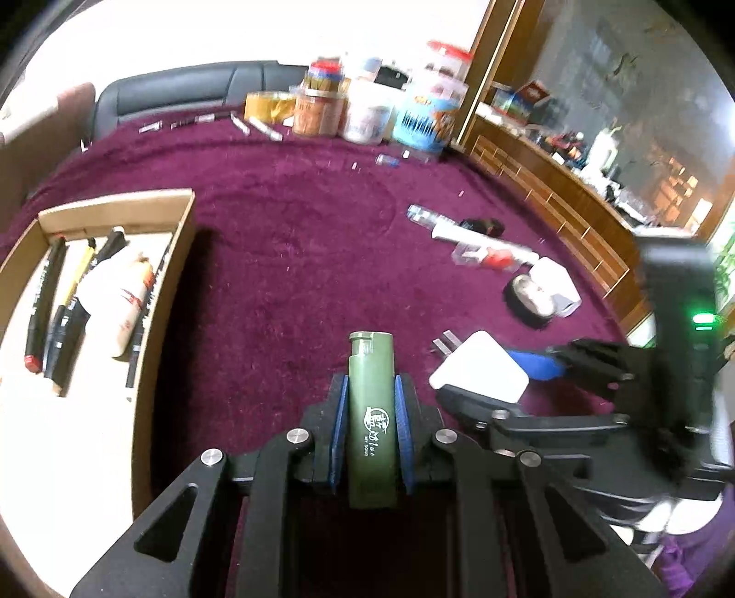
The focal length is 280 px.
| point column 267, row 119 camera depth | 16.2 inches |
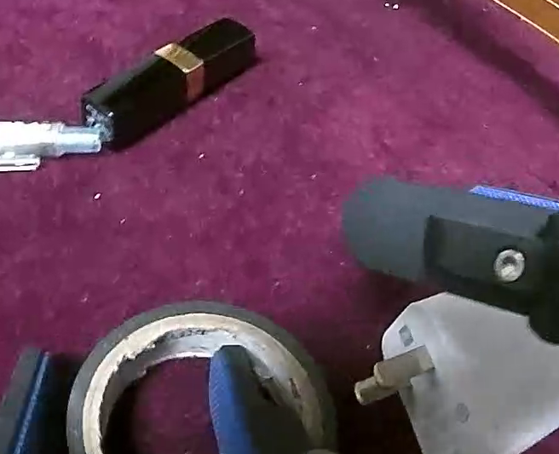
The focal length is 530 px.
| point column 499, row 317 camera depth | 4.8 inches |
